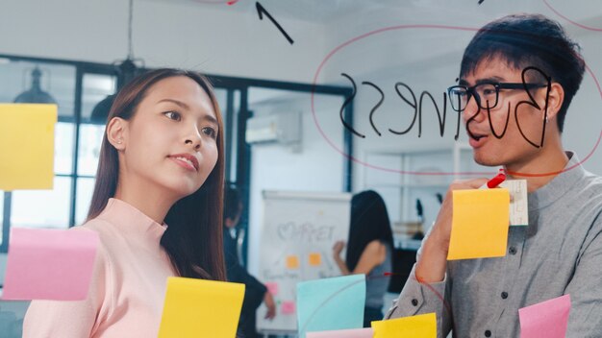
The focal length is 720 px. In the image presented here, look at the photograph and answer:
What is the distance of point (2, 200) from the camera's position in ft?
2.89

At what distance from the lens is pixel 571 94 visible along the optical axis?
52.8 inches

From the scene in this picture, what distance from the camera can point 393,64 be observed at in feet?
4.08

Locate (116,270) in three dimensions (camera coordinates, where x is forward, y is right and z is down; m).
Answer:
(0.90, -0.23, 0.13)

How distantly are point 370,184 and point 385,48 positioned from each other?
0.24 meters

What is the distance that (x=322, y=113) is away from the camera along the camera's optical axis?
1.15m

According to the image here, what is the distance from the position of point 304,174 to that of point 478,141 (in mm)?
379

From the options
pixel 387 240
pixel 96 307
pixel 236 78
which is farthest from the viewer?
pixel 387 240

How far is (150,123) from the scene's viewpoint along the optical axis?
3.09 feet

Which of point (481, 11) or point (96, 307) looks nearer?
point (96, 307)

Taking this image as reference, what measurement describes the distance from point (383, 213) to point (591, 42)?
562mm

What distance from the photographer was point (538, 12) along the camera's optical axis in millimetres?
1334

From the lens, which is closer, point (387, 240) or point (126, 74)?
point (126, 74)

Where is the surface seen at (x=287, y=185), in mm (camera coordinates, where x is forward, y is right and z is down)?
(1059, -21, 25)

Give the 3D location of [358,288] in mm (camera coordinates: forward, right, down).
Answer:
(1179, 94, 196)

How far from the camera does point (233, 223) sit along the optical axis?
1034 mm

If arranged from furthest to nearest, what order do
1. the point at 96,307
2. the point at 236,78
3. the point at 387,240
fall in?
the point at 387,240 → the point at 236,78 → the point at 96,307

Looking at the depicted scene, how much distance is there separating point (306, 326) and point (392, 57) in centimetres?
48

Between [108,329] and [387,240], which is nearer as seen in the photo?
[108,329]

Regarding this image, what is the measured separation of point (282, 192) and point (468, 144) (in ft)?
1.37

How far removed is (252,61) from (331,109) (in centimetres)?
18

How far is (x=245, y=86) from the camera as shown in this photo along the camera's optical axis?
1.04 meters

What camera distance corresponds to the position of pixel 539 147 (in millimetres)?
1313
